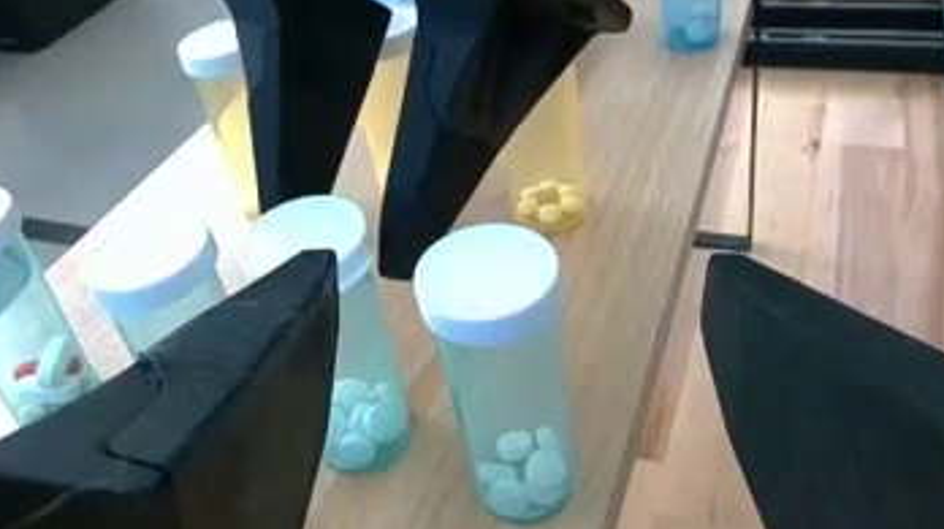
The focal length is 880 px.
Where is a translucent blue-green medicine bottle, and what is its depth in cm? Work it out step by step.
Position in the image: (486, 283)
Opposite edges: (446, 379), (562, 369)
Apparent span = √((562 - 446)² + (379 - 369)²) = 116 px
Physical span ≈ 2.2 cm
Depth = focal length · physical span / apparent span = 880 · 2.2 / 116 = 16.7 cm
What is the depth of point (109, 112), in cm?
250.6
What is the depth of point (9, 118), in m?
2.603
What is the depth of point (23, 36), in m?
3.004
